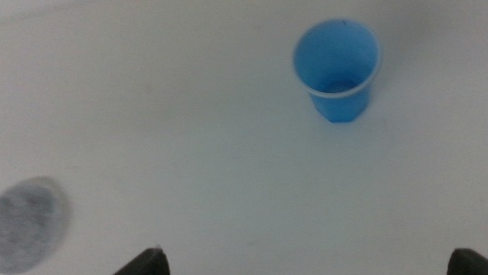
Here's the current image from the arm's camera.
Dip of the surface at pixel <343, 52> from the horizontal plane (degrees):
83°
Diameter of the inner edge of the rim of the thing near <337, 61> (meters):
0.063 m
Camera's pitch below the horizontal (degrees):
61°
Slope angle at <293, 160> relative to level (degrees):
0°
